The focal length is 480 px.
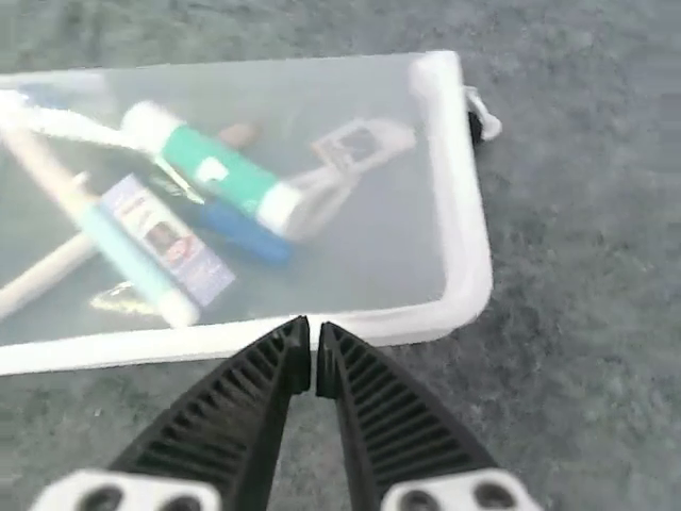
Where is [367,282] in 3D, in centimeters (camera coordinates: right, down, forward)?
(0.7, 1.2, 21.2)

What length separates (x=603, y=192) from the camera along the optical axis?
237 mm

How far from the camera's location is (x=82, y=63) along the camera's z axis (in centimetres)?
24.8

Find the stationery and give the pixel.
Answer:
(208, 171)

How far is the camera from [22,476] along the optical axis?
180 mm

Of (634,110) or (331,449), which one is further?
(634,110)

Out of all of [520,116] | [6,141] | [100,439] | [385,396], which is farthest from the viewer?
[520,116]

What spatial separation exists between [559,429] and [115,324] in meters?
0.185

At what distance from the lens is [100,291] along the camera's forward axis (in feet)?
0.658

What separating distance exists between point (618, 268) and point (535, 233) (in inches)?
1.58

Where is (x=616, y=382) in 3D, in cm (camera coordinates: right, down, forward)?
(11.2, 5.4, 20.3)

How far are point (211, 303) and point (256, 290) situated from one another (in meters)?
0.020

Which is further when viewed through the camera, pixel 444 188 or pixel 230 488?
pixel 444 188

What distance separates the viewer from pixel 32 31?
0.254 metres

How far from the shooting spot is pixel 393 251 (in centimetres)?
21.9

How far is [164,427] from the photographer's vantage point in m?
0.089

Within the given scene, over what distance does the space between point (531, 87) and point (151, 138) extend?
19.6 centimetres

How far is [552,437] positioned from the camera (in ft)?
0.640
